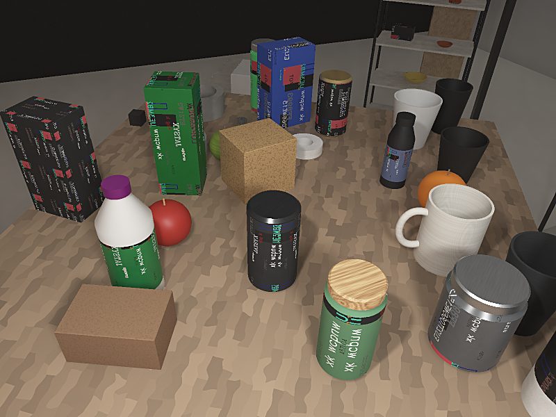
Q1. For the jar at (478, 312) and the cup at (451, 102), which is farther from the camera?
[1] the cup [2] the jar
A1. [1] the cup

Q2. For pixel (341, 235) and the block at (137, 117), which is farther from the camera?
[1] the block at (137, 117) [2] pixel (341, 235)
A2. [1] the block at (137, 117)

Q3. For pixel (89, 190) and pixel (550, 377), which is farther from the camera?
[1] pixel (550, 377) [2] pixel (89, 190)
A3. [2] pixel (89, 190)

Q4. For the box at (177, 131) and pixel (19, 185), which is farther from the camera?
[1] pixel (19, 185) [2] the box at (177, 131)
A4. [1] pixel (19, 185)

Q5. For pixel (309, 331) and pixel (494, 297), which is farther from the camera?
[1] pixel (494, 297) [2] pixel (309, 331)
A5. [2] pixel (309, 331)

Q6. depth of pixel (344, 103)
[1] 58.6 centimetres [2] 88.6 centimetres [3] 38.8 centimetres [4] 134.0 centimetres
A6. [2] 88.6 centimetres

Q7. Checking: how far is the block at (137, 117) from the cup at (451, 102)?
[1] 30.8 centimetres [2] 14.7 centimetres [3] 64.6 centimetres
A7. [3] 64.6 centimetres

